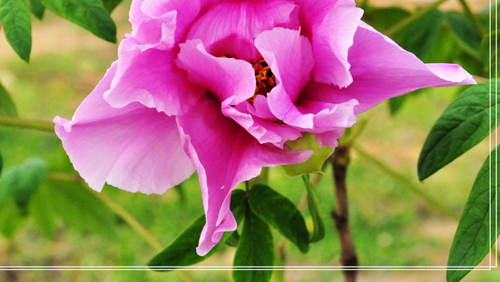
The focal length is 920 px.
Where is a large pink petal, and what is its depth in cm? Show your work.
Position in the image: (386, 73)
Opposite edges: (309, 86), (470, 75)
Span in pixels = √((470 − 309)² + (86 − 75)²) = 161 px
Physical span ≈ 7.4 cm
Distance from the camera = focal length × physical span ÷ span in pixels = 920 × 7.4 ÷ 161 = 42.3 cm
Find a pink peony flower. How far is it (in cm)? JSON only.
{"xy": [236, 59], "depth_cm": 42.1}
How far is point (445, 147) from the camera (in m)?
0.469
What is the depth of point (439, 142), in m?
0.471
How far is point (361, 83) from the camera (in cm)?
43.1
